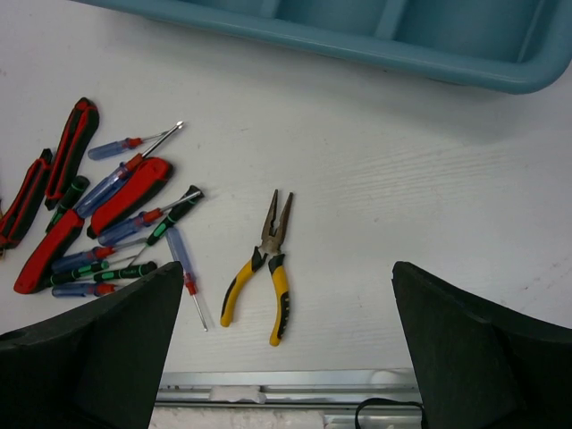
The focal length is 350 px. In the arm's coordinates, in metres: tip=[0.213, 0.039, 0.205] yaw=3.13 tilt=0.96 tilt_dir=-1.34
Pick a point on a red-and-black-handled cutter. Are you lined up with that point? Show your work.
Red-and-black-handled cutter: at (82, 124)
Spot straight below the gripper: (358, 256)
Gap right in the image: about -0.355 m
Gap up in the image: about 0.173 m
Image right, in the arm's axes = (cos(yaw), sin(yaw)) = (cos(3.13), sin(3.13)) = (-1.000, 0.012)
Image up, in the arm's axes = (-sin(yaw), cos(yaw)) = (-0.012, -1.000)
Move = gap right * image right + gap up * image up = -0.355 * (-1.000, 0.012) + 0.173 * (-0.012, -1.000) = (0.353, -0.177) m
Goal = tip + move = (0.213, 0.039) + (0.353, -0.177) = (0.566, -0.138) m
Length of the move = sqrt(0.353^2 + (-0.177)^2) = 0.395 m
Lined up (within 0.02 m)? 0.395 >= 0.02, so no
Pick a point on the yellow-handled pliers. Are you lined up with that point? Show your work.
Yellow-handled pliers: at (273, 239)
Spot straight below the gripper: (358, 256)
Gap right in the image: about -0.089 m
Gap up in the image: about 0.018 m
Image right, in the arm's axes = (cos(yaw), sin(yaw)) = (cos(3.13), sin(3.13)) = (-1.000, 0.012)
Image up, in the arm's axes = (-sin(yaw), cos(yaw)) = (-0.012, -1.000)
Move = gap right * image right + gap up * image up = -0.089 * (-1.000, 0.012) + 0.018 * (-0.012, -1.000) = (0.089, -0.019) m
Goal = tip + move = (0.213, 0.039) + (0.089, -0.019) = (0.302, 0.020) m
Length of the move = sqrt(0.089^2 + (-0.019)^2) = 0.091 m
Lined up (within 0.02 m)? 0.091 >= 0.02, so no
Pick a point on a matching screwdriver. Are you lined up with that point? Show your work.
Matching screwdriver: at (128, 227)
Spot straight below the gripper: (358, 256)
Gap right in the image: about -0.275 m
Gap up in the image: about 0.035 m
Image right, in the arm's axes = (cos(yaw), sin(yaw)) = (cos(3.13), sin(3.13)) = (-1.000, 0.012)
Image up, in the arm's axes = (-sin(yaw), cos(yaw)) = (-0.012, -1.000)
Move = gap right * image right + gap up * image up = -0.275 * (-1.000, 0.012) + 0.035 * (-0.012, -1.000) = (0.275, -0.038) m
Goal = tip + move = (0.213, 0.039) + (0.275, -0.038) = (0.488, 0.001) m
Length of the move = sqrt(0.275^2 + (-0.038)^2) = 0.278 m
Lined up (within 0.02 m)? 0.278 >= 0.02, so no
